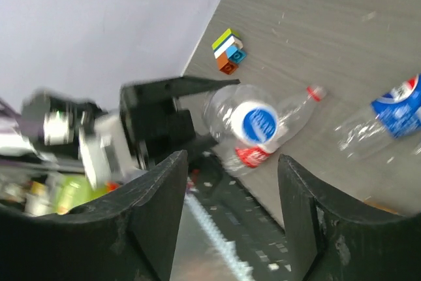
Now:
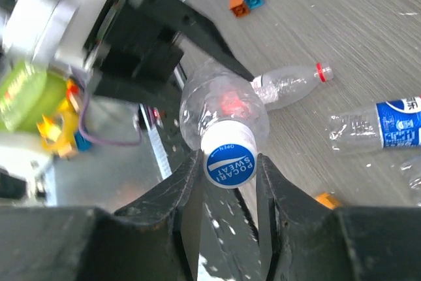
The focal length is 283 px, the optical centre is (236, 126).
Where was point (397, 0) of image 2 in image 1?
[355, 9]
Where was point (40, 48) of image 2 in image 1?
moved
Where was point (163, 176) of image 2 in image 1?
[212, 238]
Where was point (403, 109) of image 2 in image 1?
[394, 98]
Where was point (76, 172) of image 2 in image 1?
hidden
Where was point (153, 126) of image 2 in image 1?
[189, 195]
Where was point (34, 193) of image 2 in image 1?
out of view
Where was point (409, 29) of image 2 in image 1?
[375, 28]
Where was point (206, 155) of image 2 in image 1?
moved
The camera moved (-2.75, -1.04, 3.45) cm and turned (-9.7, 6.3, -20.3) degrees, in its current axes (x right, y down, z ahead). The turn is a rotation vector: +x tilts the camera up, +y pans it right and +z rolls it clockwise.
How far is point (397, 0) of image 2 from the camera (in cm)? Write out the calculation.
In image 1: (355, 9)
Lens distortion: small
With the camera's turn undone = (355, 9) rotated by (9.7, -6.3, 20.3) degrees = (369, 3)
Parallax in x = 369 - 397 = -28 px
Pixels from centre = 369 - 236 = 133 px
Depth = (focal length * move right - pixels from centre * move ahead) / parallax = (283 * (-2.75) - 133 * 3.45) / (-28) = (-778.25 - 458.85) / (-28) = -1237.1 / (-28) = 44.2 cm
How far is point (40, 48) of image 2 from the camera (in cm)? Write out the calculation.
In image 1: it moved, so can't triangulate
Depth: about 16.5 cm
